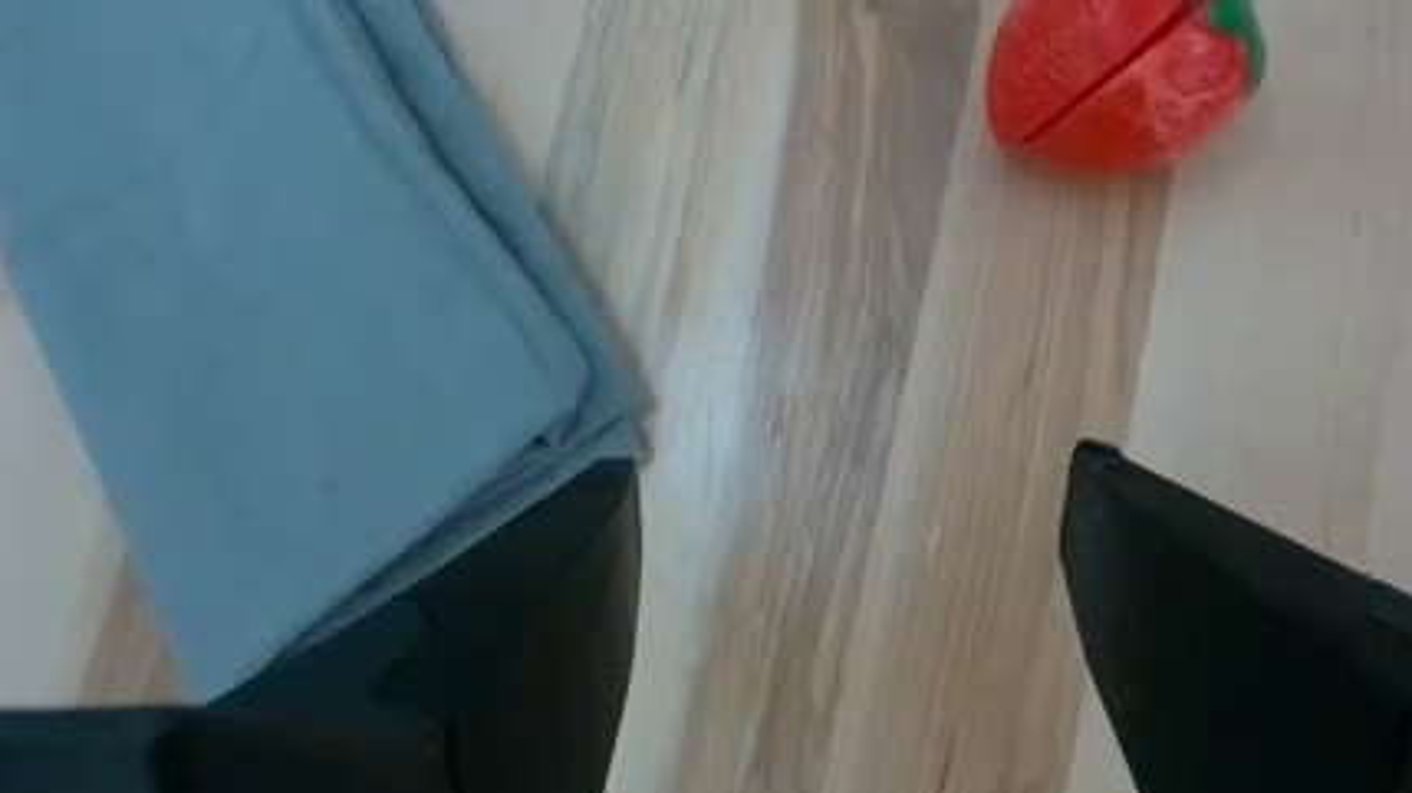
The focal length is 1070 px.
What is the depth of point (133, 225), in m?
0.24
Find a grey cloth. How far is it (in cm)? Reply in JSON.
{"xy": [314, 317], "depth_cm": 22.4}
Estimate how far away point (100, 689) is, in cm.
23.7
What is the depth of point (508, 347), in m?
0.21
